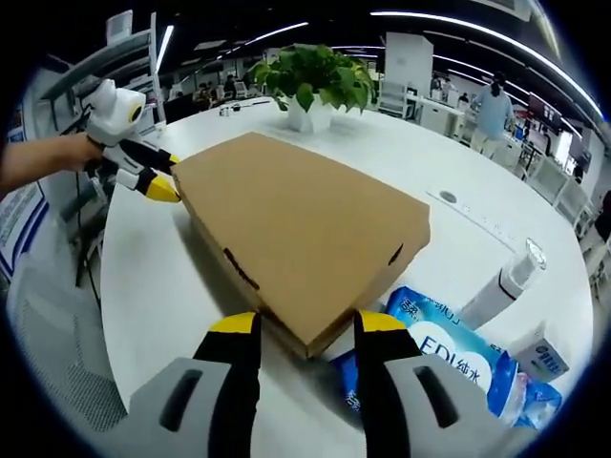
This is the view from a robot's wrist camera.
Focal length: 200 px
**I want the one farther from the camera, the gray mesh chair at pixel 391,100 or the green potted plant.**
the gray mesh chair

